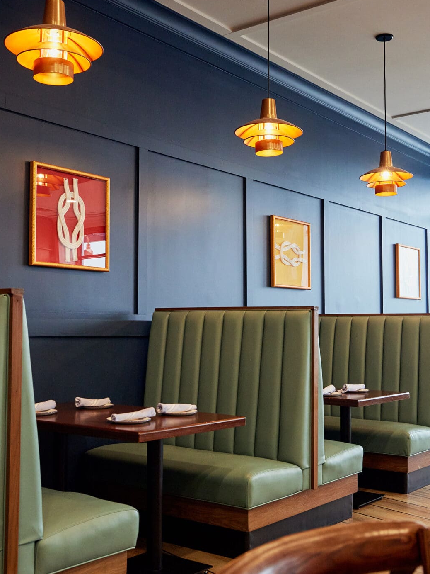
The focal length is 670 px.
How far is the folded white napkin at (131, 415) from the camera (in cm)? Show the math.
Edges: (107, 420), (155, 412)
Actual span: about 19.9 cm
Span in pixels = sqrt((155 - 107)^2 + (420 - 412)^2) = 49 px
Distance from the camera = focal length * actual span / span in pixels = 670 * 19.9 / 49 = 272.1 cm
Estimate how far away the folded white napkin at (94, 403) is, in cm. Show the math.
Edges: (74, 403), (113, 404)
Actual span: about 19.4 cm
Span in pixels = sqrt((113 - 74)^2 + (404 - 403)^2) = 39 px
Distance from the camera = focal length * actual span / span in pixels = 670 * 19.4 / 39 = 333.3 cm
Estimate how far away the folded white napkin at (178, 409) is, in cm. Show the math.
Edges: (155, 409), (197, 410)
Actual span: about 18.8 cm
Span in pixels = sqrt((197 - 155)^2 + (410 - 409)^2) = 42 px
Distance from the camera = focal length * actual span / span in pixels = 670 * 18.8 / 42 = 299.9 cm
